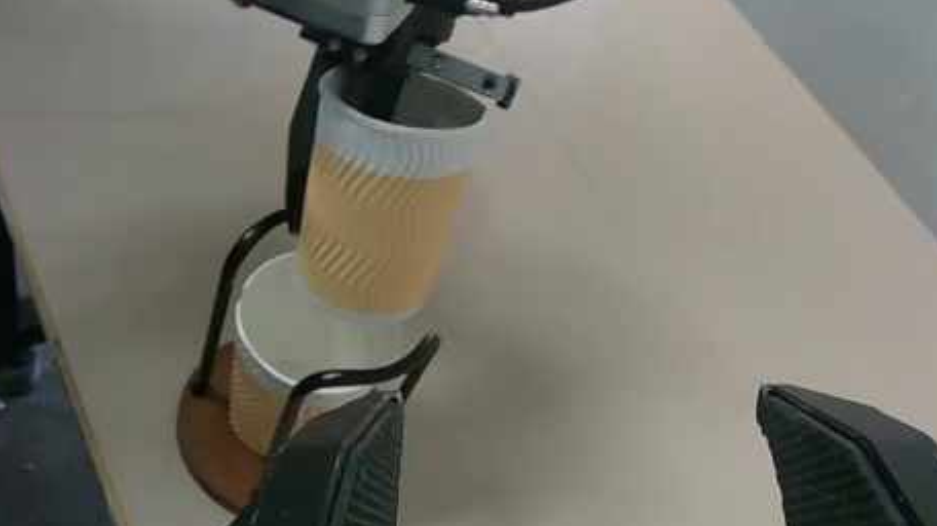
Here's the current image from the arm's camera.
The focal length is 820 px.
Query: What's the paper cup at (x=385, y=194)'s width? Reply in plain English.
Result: The width across the paper cup at (x=385, y=194) works out to 5.8 centimeters.
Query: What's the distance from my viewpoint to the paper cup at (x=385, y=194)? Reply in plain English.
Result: The estimated depth of the paper cup at (x=385, y=194) from the camera is 29.6 centimeters.
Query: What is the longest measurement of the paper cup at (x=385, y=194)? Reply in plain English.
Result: At full length, the paper cup at (x=385, y=194) measures close to 9.5 centimeters.
